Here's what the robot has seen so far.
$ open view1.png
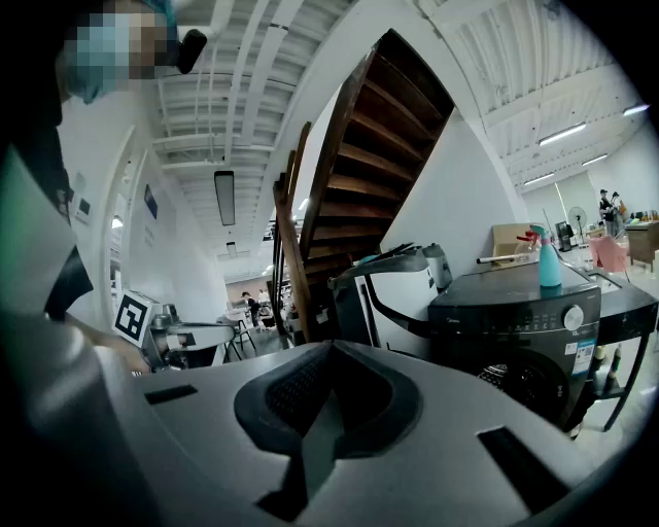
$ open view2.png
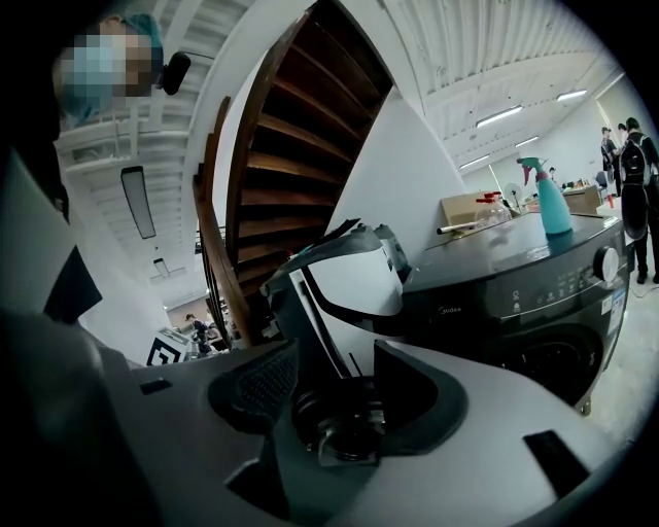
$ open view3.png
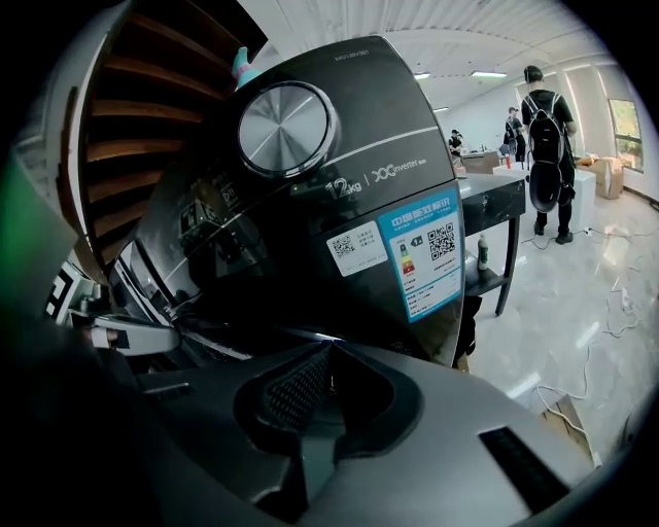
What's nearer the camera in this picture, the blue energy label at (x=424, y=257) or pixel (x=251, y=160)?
That's pixel (x=251, y=160).
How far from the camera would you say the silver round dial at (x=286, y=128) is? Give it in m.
It's 0.07 metres away.
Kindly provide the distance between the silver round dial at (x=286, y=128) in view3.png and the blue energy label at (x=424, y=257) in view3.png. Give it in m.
It's about 0.13 metres.
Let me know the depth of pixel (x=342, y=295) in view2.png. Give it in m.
It's roughly 0.60 metres from the lens.
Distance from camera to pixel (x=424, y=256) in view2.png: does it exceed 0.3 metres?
yes
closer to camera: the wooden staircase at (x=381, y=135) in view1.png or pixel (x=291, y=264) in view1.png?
It's the wooden staircase at (x=381, y=135) in view1.png.
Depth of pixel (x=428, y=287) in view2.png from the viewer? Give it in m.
0.31 metres, roughly.
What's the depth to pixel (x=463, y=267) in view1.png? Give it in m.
1.42 metres.
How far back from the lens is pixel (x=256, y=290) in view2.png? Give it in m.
That's 1.71 metres.
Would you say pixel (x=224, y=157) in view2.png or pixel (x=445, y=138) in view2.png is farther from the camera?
Probably pixel (x=445, y=138) in view2.png.
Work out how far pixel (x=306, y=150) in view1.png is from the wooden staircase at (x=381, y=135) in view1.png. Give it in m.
Somewhere around 0.71 metres.
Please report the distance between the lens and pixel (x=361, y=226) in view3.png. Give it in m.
The camera is 0.11 metres from pixel (x=361, y=226) in view3.png.
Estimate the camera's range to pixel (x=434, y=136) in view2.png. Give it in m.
Somewhere near 1.16 metres.
